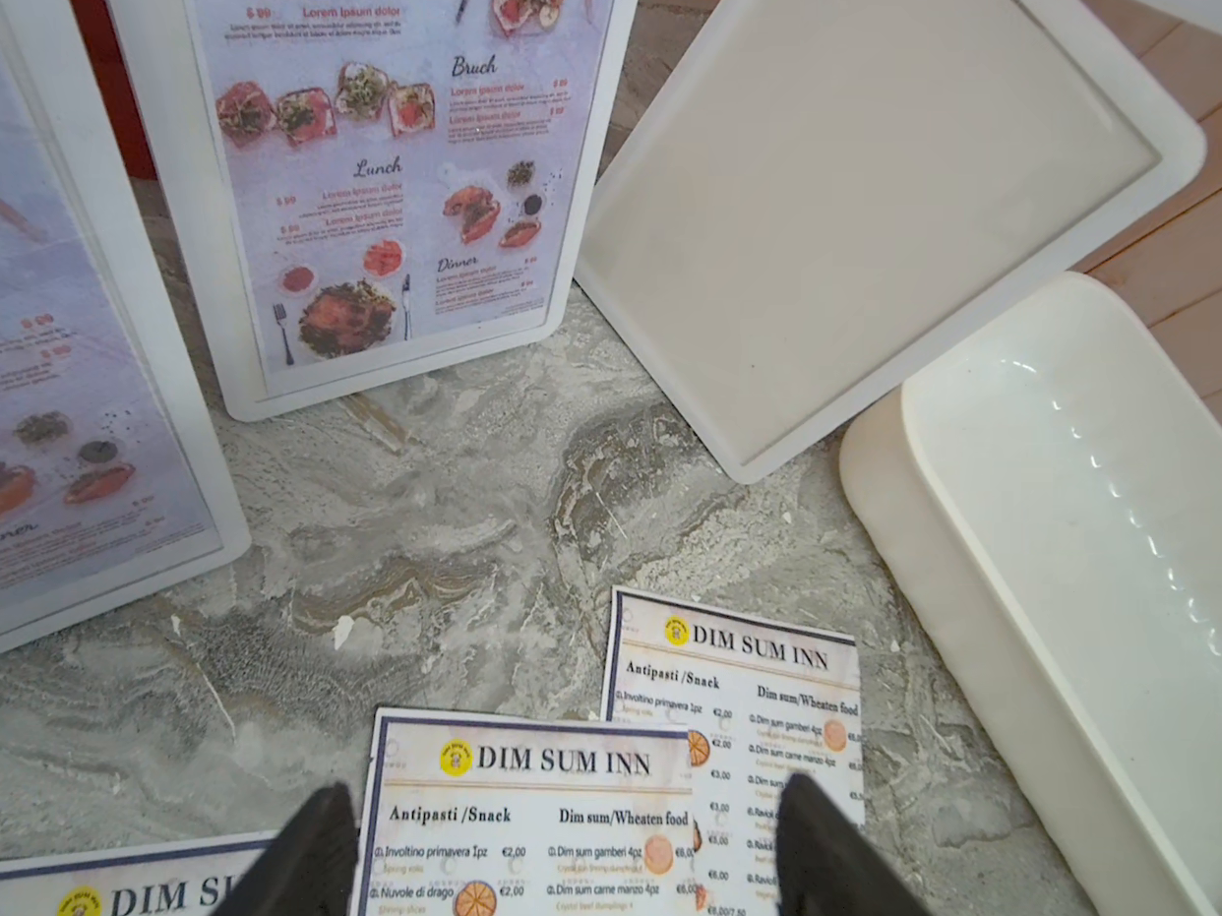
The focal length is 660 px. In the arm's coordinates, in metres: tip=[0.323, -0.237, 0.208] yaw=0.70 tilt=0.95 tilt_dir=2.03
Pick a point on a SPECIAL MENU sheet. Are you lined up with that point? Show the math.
SPECIAL MENU sheet: at (524, 895)
Where the gripper would land if lowered vertically: (409, 782)
Offset right in the image ≈ 0.048 m
Offset up in the image ≈ -0.038 m
Image right, in the arm's axes = (cos(yaw), sin(yaw)) = (cos(0.70), sin(0.70)) = (0.765, 0.644)
Image up, in the arm's axes = (-sin(yaw), cos(yaw)) = (-0.644, 0.765)
Move = offset right · image right + offset up · image up = 0.048 · (0.765, 0.644) + (-0.038) · (-0.644, 0.765) = (0.061, 0.002) m
Target = tip + move = (0.323, -0.237) + (0.061, 0.002) = (0.384, -0.235) m
Distance to move = √(0.061² + 0.002²) = 0.061 m
Lined up (within 0.02 m)? 0.061 ≥ 0.02, so no
